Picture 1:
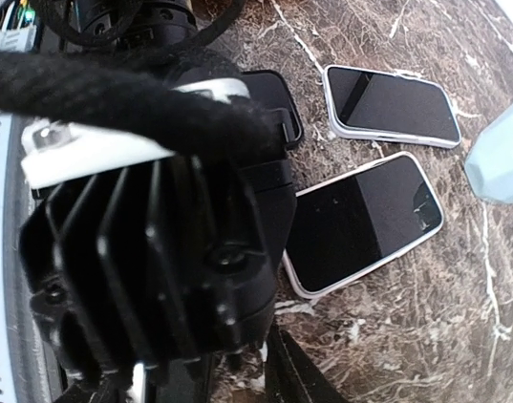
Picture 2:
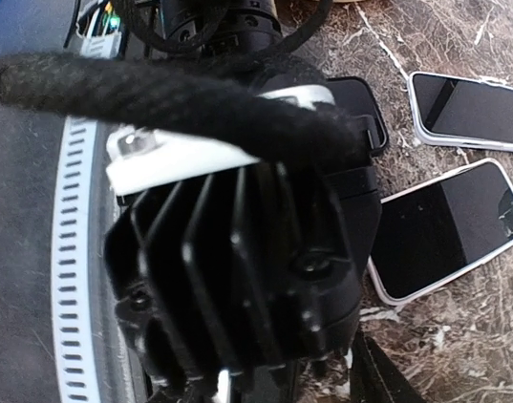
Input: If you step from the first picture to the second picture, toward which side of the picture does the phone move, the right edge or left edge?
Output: Right edge
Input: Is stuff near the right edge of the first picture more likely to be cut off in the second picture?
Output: Yes
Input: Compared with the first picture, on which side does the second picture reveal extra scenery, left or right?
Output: Left
